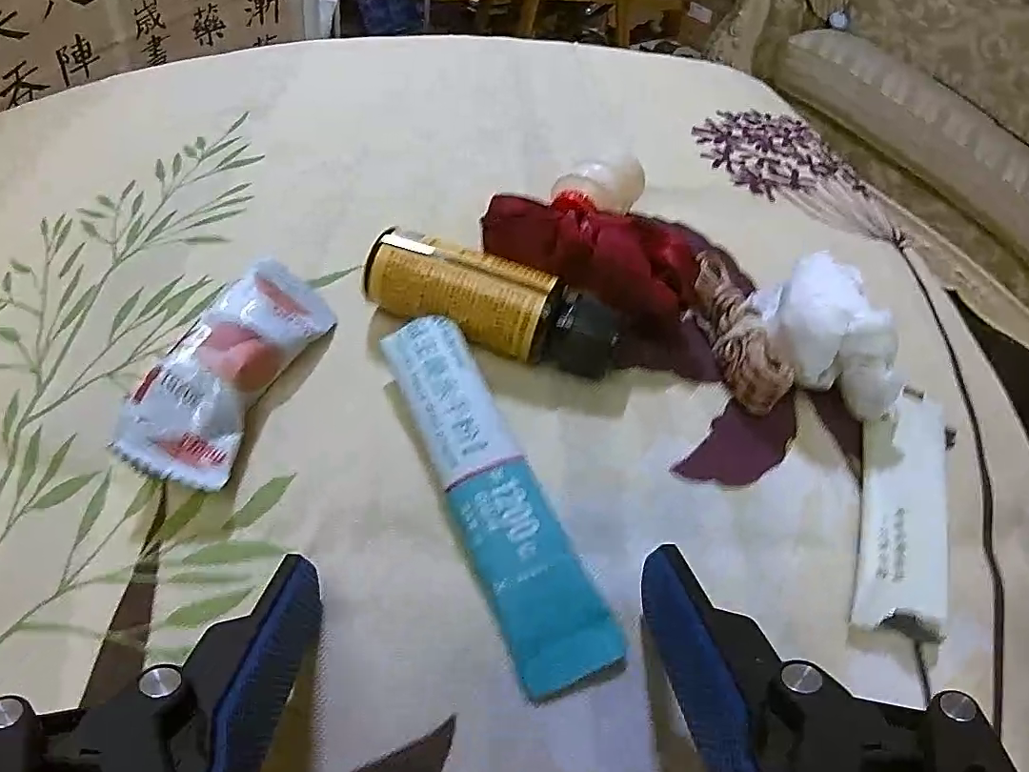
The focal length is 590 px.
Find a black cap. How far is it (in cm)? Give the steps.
Position in the image: (585, 329)
Opposite edges: (574, 374), (594, 298)
Size in the image = √((594 − 574)² + (374 − 298)²) = 79 px
Real size ≈ 2.1 cm
Distance = focal length × real size / size in the image = 590 × 2.1 / 79 = 15.7 cm
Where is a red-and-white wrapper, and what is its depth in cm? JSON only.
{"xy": [183, 418], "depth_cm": 12.7}
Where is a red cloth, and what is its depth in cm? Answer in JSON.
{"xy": [638, 264], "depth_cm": 14.8}
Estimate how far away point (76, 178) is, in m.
0.217
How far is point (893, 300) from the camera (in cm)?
19.0
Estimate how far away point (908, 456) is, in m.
0.137
